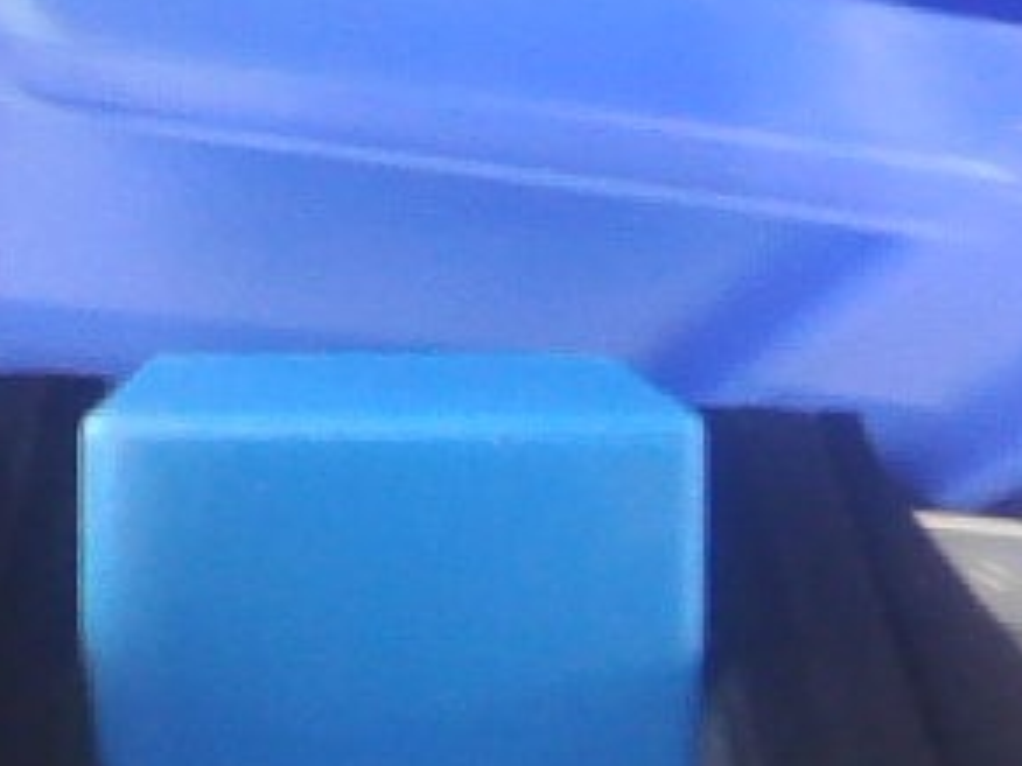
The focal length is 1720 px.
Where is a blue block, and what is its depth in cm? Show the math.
Location: (393, 585)
Edges: (99, 703), (694, 703)
Size in the image = 694 - 99 = 595 px
Real size ≈ 3.2 cm
Distance = focal length · real size / size in the image = 1720 · 3.2 / 595 = 9.3 cm
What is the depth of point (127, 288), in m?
0.28
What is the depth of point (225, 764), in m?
0.09
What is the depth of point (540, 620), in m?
0.09
